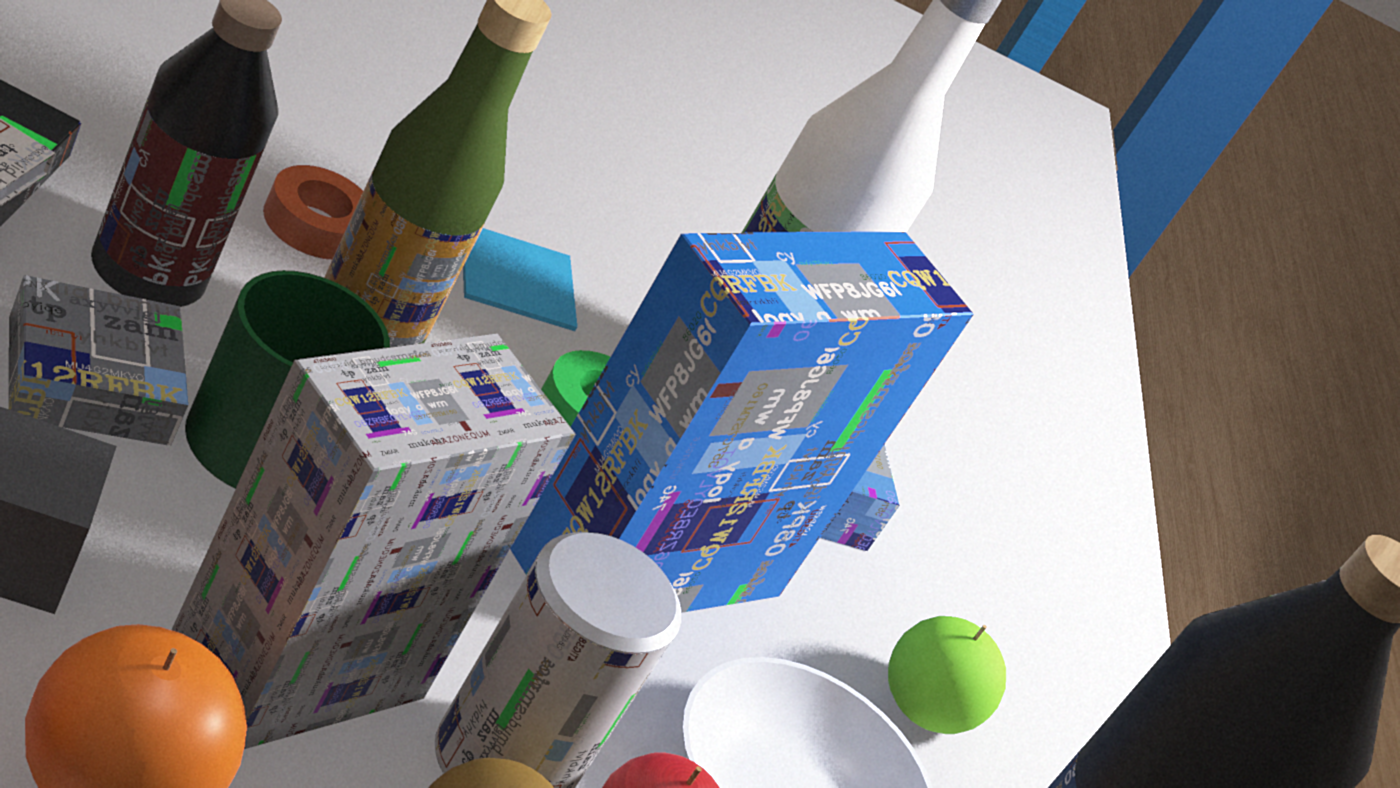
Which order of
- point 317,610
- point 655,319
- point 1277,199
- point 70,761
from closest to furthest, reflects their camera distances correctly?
point 70,761 → point 317,610 → point 655,319 → point 1277,199

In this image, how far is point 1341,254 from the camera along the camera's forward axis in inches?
167.86

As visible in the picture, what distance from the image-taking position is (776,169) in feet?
4.85

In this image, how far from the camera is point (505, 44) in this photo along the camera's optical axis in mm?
980

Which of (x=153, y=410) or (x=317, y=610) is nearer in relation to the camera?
(x=317, y=610)

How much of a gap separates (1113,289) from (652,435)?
0.69 meters

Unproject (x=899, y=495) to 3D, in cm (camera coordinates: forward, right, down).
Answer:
(125.0, 11.7, 5.9)

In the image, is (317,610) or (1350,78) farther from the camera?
(1350,78)

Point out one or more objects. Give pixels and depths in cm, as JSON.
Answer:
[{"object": "bottle", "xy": [438, 178], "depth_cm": 100.9}]

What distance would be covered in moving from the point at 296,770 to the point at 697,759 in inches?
7.55

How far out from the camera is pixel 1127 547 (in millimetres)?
1321

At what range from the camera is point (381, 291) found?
1.05 metres

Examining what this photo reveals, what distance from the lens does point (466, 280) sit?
120.7cm

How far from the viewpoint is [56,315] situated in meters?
0.99

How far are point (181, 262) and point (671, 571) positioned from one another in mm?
288

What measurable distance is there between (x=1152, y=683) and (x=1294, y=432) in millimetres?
2879

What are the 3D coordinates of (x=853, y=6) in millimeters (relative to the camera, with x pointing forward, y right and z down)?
(1741, 125, -316)

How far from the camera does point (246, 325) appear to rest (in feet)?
3.17
